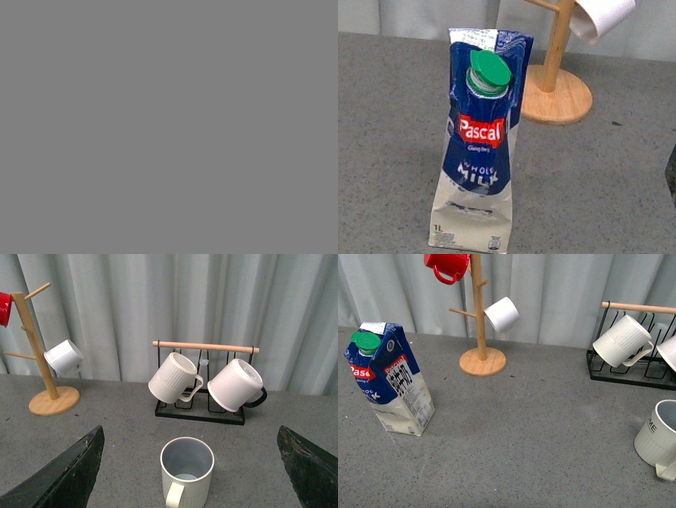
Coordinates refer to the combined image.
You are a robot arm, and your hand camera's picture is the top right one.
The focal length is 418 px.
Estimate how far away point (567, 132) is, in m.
0.546
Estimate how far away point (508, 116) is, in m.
0.299
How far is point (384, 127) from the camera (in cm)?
53.5
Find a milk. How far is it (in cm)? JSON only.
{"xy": [478, 178], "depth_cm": 30.7}
